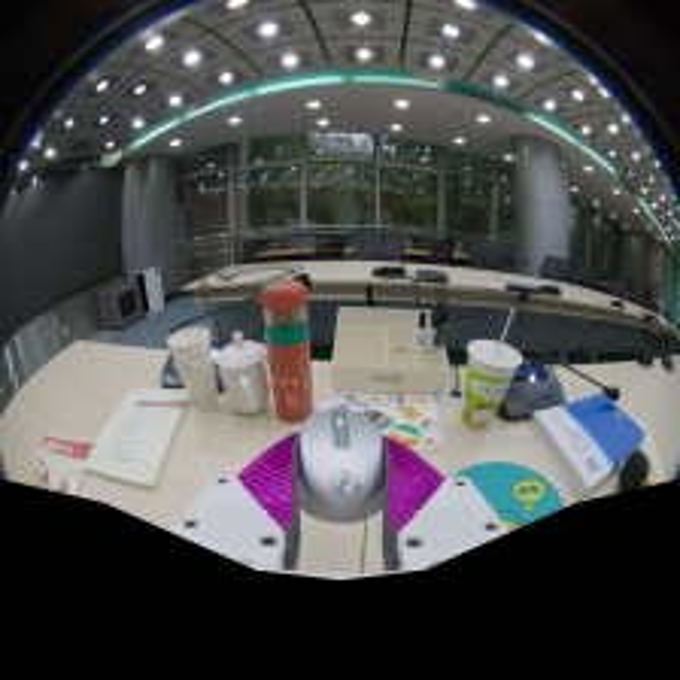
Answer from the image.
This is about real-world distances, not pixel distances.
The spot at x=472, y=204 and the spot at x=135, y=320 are 6.534 m apart.
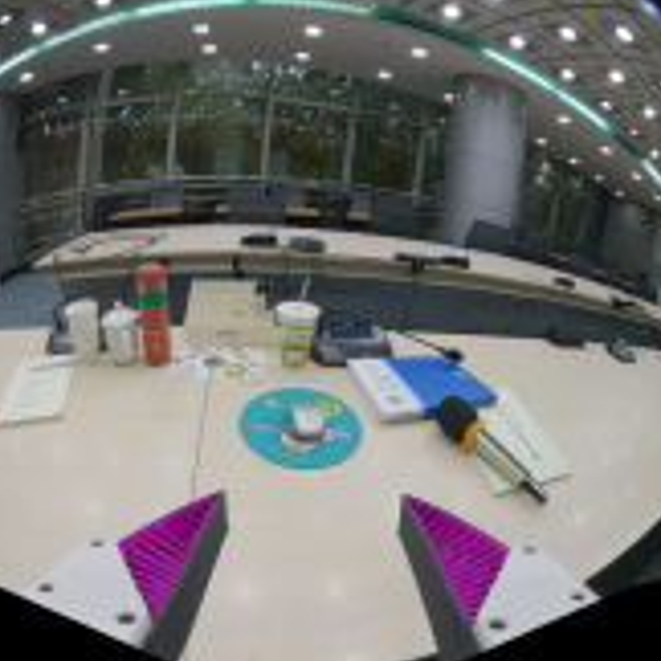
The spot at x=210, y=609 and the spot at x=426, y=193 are 6.366 m apart.
